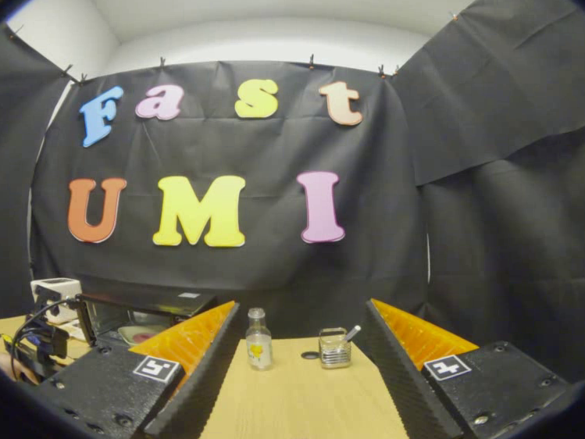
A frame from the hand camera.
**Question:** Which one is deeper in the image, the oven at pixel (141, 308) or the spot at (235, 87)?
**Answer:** the spot at (235, 87)

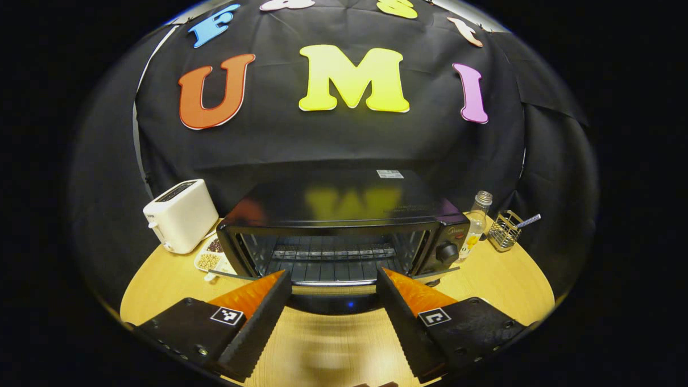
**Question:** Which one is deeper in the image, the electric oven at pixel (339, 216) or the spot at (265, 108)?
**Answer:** the spot at (265, 108)

